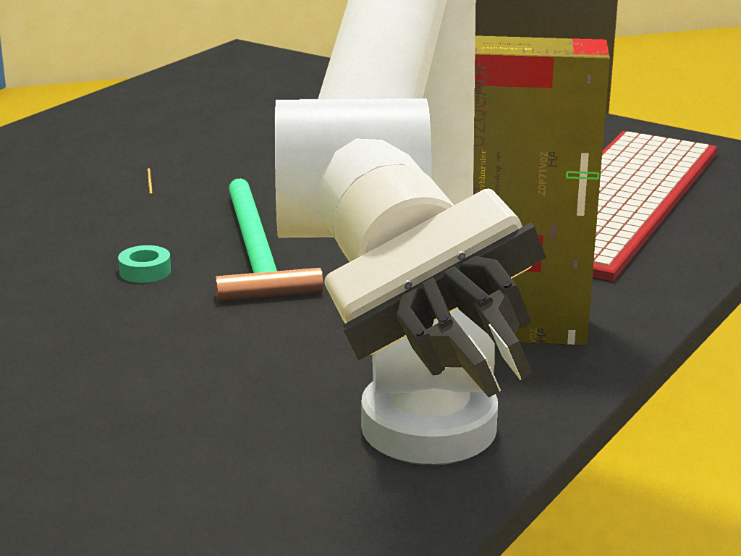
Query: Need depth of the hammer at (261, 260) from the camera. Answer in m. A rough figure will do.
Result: 1.5 m
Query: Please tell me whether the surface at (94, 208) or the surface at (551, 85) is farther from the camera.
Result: the surface at (94, 208)
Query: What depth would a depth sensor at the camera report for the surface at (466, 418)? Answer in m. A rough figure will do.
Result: 1.2 m
